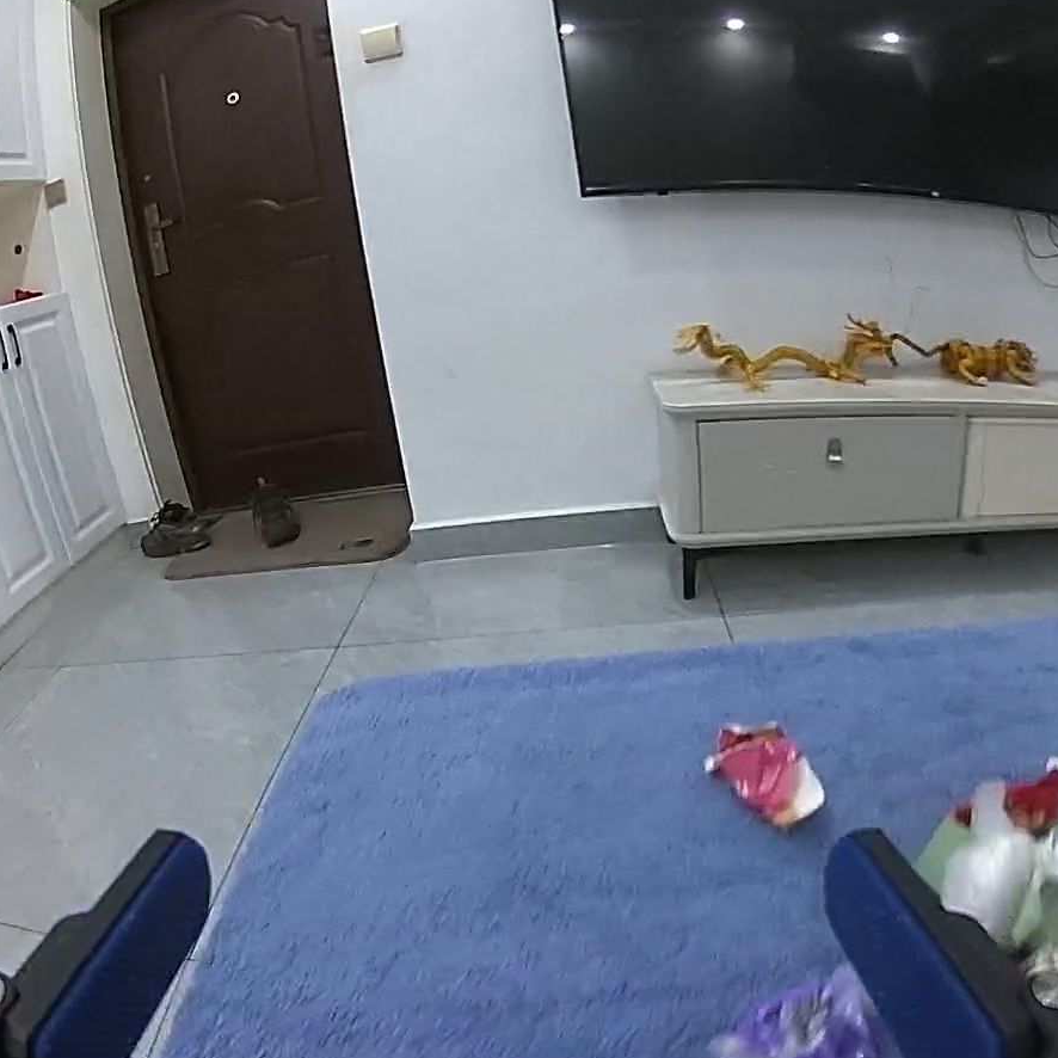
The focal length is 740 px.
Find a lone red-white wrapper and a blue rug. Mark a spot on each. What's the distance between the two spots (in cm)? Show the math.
Lone red-white wrapper: pixel (769, 774), depth: about 33.5 cm
Blue rug: pixel (530, 891), depth: about 32.4 cm
Difference across the image: about 12.6 cm
Depth difference = 33.5 - 32.4 = 1.1 cm
Total distance = sqrt(difference across the image^2 + depth difference^2) = sqrt(12.6^2 + 1.1^2) = 12.6 cm
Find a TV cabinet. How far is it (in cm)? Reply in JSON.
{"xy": [960, 461], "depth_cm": 129.8}
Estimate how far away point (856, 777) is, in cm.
35.0
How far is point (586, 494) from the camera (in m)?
1.696
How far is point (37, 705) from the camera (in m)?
1.469
